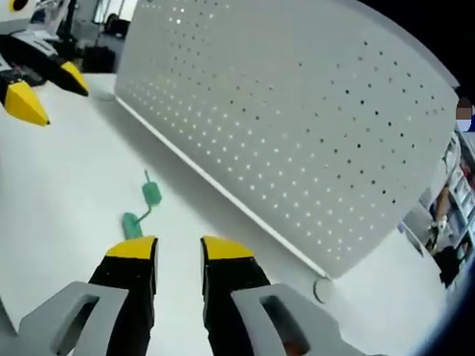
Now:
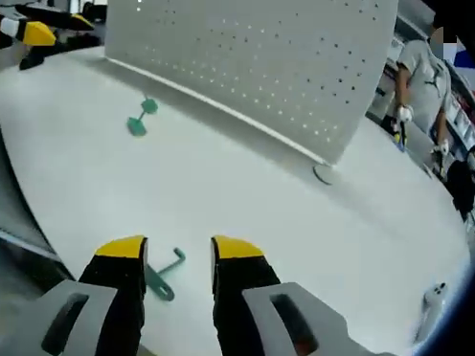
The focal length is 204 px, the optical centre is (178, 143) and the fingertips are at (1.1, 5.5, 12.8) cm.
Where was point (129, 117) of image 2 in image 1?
[126, 211]
